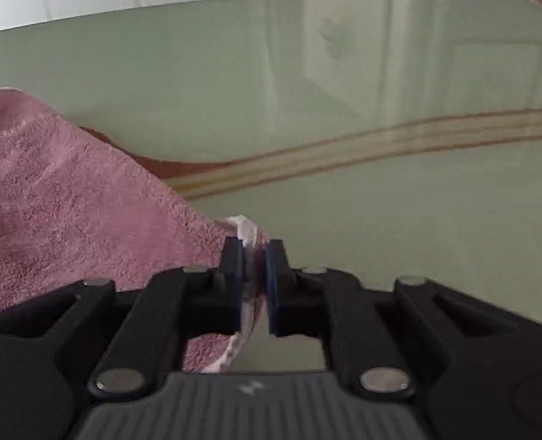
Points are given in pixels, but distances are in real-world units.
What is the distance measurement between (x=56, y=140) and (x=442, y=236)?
0.896 feet

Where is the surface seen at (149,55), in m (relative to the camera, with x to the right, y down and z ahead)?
(-0.129, -0.171, 0.441)

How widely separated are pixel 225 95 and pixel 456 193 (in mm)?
211

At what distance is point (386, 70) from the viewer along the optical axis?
1.329ft

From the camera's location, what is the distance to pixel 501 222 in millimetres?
274

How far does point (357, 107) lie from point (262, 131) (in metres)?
0.086

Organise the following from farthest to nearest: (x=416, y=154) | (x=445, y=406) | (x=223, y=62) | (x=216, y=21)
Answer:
1. (x=216, y=21)
2. (x=223, y=62)
3. (x=416, y=154)
4. (x=445, y=406)

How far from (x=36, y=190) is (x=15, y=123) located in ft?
0.275

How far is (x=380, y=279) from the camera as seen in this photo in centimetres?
25.2

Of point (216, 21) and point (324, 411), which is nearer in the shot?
point (324, 411)

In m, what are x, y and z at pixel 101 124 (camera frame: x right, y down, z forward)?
(-0.144, -0.078, 0.358)

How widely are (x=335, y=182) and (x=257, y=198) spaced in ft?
0.178

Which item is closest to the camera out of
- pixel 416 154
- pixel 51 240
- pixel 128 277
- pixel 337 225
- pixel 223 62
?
pixel 128 277

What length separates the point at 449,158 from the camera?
317 millimetres

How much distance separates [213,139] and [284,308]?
262mm

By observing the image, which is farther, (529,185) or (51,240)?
(529,185)

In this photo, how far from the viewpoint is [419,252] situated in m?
0.262

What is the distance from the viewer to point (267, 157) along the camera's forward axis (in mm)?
323

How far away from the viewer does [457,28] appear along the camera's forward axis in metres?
0.475

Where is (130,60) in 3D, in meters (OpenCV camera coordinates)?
(-0.148, -0.163, 0.433)

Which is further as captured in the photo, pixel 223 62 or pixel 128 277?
pixel 223 62

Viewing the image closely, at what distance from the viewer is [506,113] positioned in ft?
1.164

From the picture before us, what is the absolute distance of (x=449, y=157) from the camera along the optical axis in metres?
0.319
